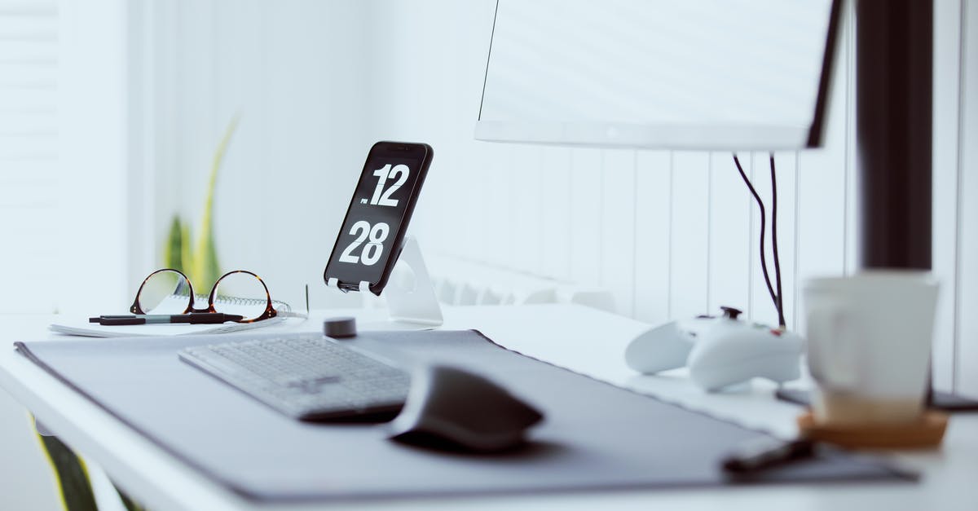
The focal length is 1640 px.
> Need depth of the cable wire at <774, 241> from the camera. Use cm. Leave out the unit.
142.2
> Can you tell how far the white game controller at <719, 350> is from the camera (cm)? Leave out the unit.
117.1
> Need depth of the desk mat at <386, 468> from the camera. Use cm. Leave out the unit.
96.8
> What distance separates the keyboard from the camera (cm)? Leave out the unit.
116.3
> Going by depth from the camera, is the spiral notebook the nearer one relative to the surface at <916, 164>?
no
> how far between the white game controller at <719, 350> and the cable wire at <774, 241>
Use cm. Leave out the unit.
27.7
> Depth of the surface at <711, 99> from the viewer (cm)? Leave out the unit.
118.3
